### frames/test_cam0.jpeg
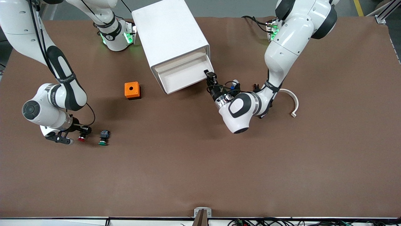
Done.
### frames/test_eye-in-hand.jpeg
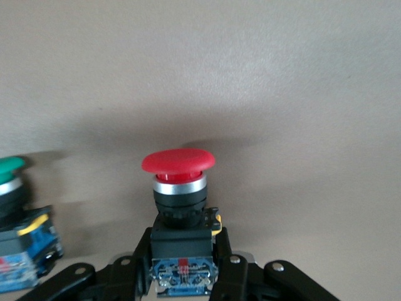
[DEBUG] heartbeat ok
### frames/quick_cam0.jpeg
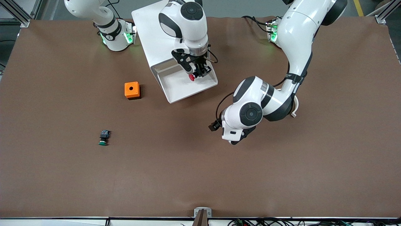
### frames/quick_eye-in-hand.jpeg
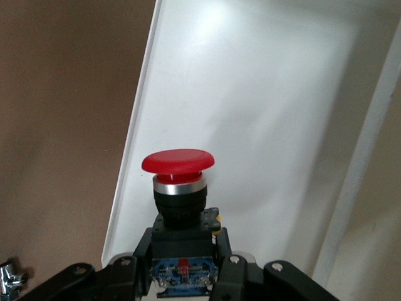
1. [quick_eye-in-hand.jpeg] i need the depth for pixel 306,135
roughly 197 mm
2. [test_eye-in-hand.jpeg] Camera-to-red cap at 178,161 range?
roughly 124 mm
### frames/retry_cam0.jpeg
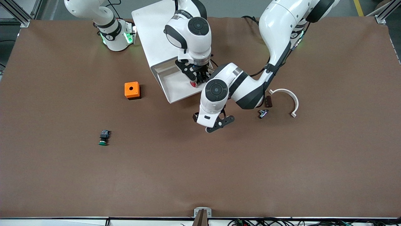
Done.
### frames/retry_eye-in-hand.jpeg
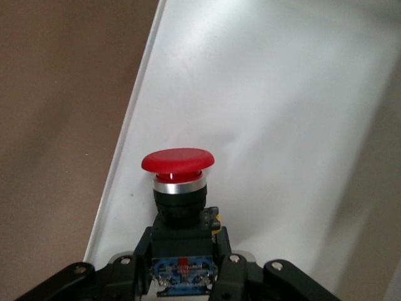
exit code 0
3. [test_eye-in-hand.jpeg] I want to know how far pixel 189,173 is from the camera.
roughly 125 mm
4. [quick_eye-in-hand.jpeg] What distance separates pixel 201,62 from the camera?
roughly 188 mm
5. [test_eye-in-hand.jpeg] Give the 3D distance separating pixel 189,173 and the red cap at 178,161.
roughly 8 mm
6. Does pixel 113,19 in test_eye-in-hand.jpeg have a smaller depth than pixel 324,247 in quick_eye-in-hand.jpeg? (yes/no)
yes
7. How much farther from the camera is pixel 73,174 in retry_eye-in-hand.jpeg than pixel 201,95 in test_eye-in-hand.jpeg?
158 mm
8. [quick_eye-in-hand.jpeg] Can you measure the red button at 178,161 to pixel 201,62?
roughly 97 mm
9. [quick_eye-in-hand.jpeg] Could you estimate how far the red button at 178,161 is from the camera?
roughly 126 mm
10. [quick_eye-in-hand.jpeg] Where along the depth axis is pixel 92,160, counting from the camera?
roughly 359 mm
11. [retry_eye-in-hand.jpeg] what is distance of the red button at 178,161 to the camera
roughly 124 mm
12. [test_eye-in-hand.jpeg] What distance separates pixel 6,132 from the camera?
roughly 154 mm
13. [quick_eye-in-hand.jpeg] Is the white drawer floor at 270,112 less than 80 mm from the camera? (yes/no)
no
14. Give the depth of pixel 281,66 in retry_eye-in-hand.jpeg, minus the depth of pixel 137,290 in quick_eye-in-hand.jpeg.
45 mm
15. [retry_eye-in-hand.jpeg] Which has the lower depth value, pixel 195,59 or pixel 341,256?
pixel 195,59
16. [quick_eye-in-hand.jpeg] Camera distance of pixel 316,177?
roughly 202 mm
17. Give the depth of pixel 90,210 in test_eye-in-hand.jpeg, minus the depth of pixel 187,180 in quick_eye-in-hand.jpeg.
40 mm
